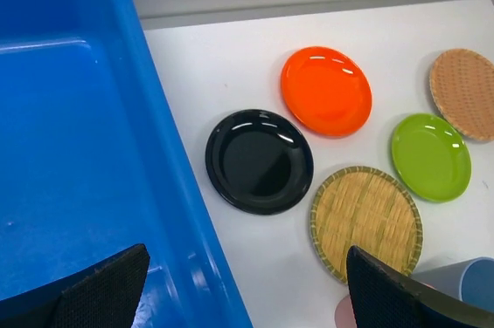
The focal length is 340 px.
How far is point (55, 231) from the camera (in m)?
0.386
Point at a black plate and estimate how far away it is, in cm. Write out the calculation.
Pixel: (260, 159)
Edge pixels: (205, 162), (312, 162)
Apparent span = 312 − 205 = 107 px
Physical span ≈ 14.8 cm
Distance = focal length × physical span ÷ apparent span = 340 × 14.8 ÷ 107 = 47.0 cm
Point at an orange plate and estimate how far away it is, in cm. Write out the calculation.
Pixel: (325, 89)
Edge pixels: (289, 57), (362, 124)
Apparent span = √((362 − 289)² + (124 − 57)²) = 99 px
Physical span ≈ 14.9 cm
Distance = focal length × physical span ÷ apparent span = 340 × 14.9 ÷ 99 = 51.2 cm
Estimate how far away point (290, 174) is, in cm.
47.6
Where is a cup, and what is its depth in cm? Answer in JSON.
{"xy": [481, 283], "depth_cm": 42.2}
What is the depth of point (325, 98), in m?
0.524
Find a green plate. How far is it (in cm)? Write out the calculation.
Pixel: (428, 150)
Edge pixels: (410, 116), (452, 199)
Apparent span = √((452 − 410)² + (199 − 116)²) = 93 px
Physical span ≈ 14.9 cm
Distance = focal length × physical span ÷ apparent span = 340 × 14.9 ÷ 93 = 54.5 cm
